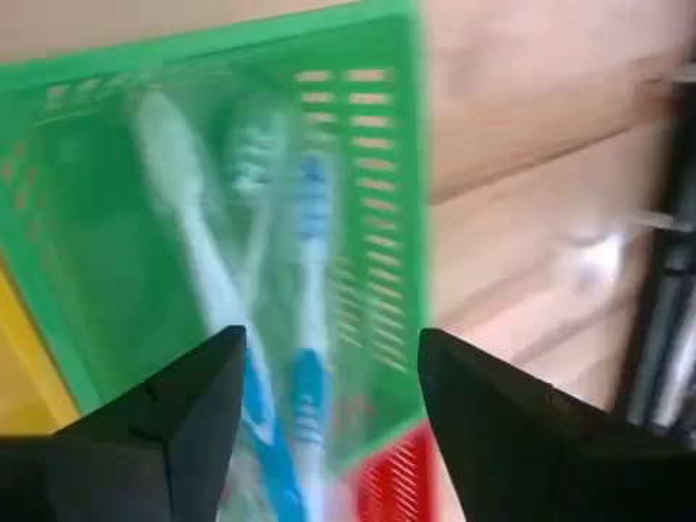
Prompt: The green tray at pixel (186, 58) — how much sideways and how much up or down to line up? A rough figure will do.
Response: Correction is 3 cm to the left and 6 cm up.

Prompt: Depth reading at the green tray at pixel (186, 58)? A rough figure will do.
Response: The green tray at pixel (186, 58) sits about 10 cm away.

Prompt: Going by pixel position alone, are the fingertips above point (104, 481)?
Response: Yes.

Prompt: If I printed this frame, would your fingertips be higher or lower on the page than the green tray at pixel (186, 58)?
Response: The fingertips are lower in the frame.

